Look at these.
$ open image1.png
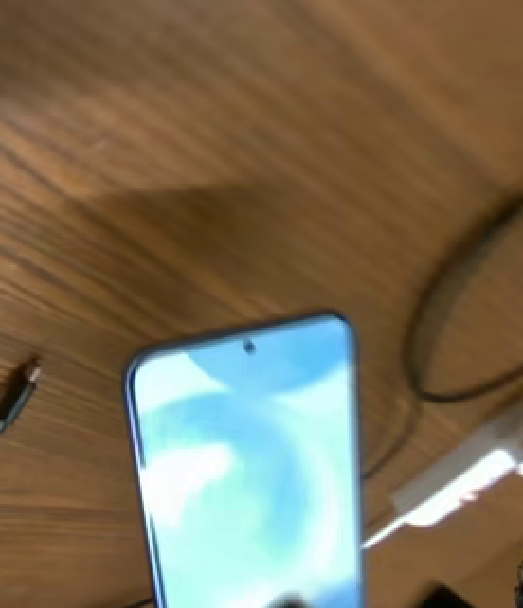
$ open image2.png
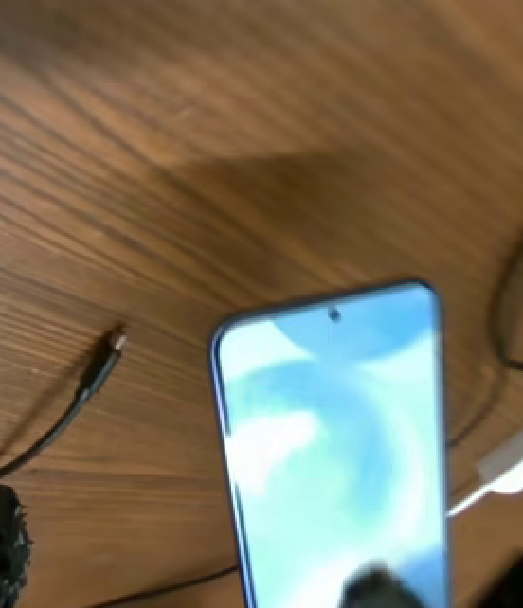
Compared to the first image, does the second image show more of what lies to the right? no
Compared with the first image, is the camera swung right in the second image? no
